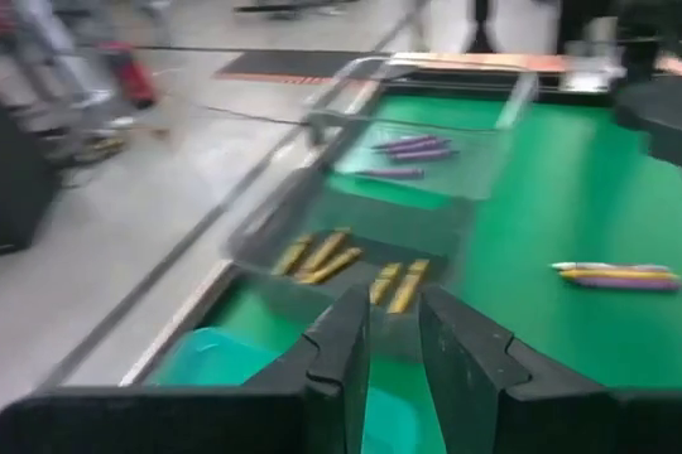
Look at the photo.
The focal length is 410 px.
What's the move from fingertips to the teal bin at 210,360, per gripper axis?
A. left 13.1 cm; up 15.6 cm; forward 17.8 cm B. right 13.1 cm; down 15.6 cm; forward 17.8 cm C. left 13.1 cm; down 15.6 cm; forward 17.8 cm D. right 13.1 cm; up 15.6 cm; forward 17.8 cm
C
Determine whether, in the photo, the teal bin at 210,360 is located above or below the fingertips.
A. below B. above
A
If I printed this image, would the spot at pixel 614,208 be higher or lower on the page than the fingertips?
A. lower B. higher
B
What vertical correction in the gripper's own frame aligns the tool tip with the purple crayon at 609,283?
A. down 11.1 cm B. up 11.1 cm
A
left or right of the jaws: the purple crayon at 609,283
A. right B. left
A
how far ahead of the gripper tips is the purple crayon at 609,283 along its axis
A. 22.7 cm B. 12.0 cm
A
